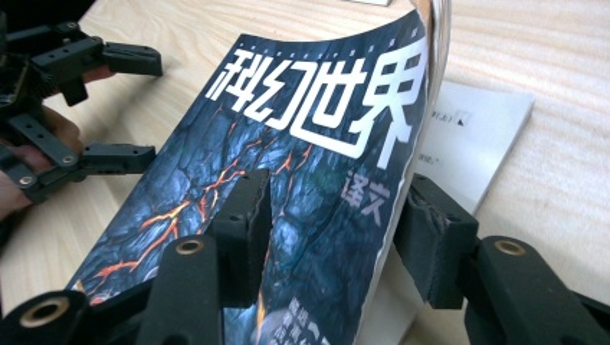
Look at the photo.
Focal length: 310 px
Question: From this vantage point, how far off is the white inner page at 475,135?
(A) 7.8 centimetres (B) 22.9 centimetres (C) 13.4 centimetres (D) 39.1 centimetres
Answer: (C) 13.4 centimetres

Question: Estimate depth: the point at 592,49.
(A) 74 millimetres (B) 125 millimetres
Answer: (B) 125 millimetres

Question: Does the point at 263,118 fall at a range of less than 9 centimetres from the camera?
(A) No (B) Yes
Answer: (A) No

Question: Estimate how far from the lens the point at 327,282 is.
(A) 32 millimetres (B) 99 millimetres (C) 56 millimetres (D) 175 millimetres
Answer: (B) 99 millimetres

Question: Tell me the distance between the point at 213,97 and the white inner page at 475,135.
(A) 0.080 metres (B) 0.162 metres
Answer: (B) 0.162 metres

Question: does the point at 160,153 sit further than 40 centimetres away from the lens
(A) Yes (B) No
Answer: (B) No

